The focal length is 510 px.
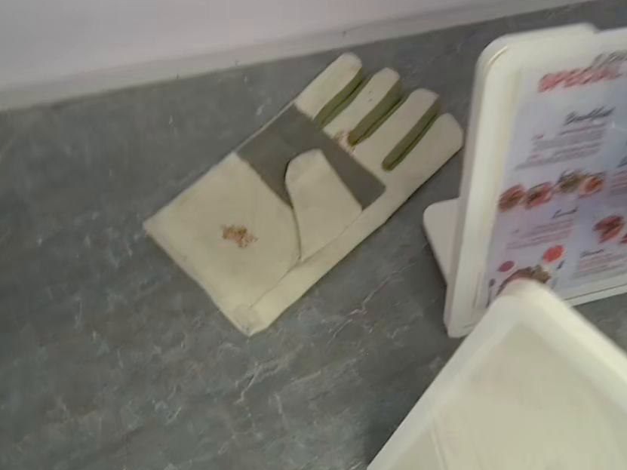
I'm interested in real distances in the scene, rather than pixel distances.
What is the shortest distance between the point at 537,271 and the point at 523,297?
0.621 feet

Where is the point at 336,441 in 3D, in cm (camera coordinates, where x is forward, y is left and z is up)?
(35.5, -1.8, -13.6)

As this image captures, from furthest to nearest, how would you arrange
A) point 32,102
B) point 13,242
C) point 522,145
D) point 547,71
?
1. point 32,102
2. point 13,242
3. point 522,145
4. point 547,71

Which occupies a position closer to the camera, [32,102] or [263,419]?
[263,419]

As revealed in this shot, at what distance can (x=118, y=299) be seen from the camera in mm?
410

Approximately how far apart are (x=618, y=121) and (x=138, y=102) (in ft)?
1.32

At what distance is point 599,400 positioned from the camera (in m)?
0.17

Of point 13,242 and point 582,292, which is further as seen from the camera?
point 13,242

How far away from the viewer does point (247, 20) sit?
1.668 feet

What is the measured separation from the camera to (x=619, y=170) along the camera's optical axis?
0.29m

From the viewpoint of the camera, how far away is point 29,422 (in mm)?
375

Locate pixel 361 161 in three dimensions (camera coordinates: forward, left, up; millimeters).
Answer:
(446, -45, 60)

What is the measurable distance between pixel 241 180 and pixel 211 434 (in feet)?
0.63

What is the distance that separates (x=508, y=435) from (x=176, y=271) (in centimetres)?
28.6

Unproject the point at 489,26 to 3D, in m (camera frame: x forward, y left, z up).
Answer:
(0.524, -0.189, 0.206)

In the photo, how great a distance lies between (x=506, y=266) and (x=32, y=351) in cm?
34.3

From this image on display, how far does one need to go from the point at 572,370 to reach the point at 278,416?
9.45 inches

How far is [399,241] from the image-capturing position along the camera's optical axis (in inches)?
16.50

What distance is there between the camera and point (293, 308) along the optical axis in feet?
1.31

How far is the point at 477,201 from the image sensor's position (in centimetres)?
28.1

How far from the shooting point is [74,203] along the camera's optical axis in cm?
44.9

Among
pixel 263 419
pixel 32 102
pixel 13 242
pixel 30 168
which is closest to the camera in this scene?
pixel 263 419

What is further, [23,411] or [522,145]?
[23,411]
